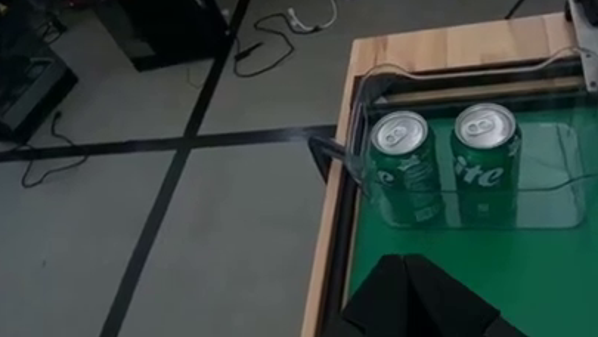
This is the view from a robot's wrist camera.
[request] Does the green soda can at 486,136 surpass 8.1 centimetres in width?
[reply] No
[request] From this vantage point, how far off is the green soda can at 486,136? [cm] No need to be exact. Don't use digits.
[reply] Forty-three centimetres
